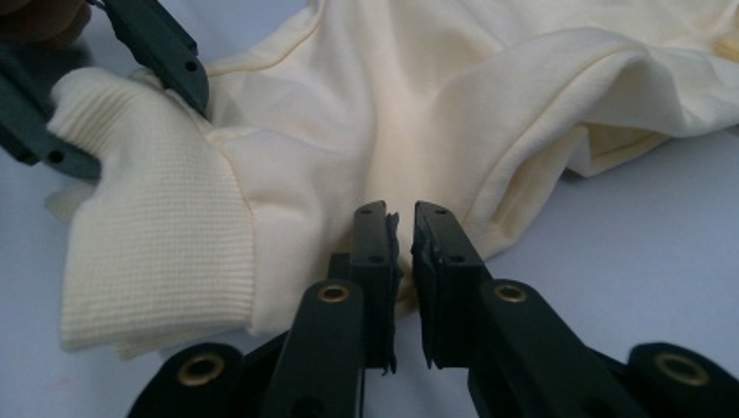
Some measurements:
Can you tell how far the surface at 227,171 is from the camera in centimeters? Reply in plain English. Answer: That's 8 cm.
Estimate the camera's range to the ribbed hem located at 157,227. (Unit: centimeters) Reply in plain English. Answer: I'd say 7 cm.
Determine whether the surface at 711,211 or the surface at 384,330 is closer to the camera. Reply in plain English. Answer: The surface at 384,330 is in front.
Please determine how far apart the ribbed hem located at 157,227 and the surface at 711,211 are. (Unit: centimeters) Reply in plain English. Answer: ~19 cm
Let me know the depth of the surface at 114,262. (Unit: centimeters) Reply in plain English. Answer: Around 6 cm.
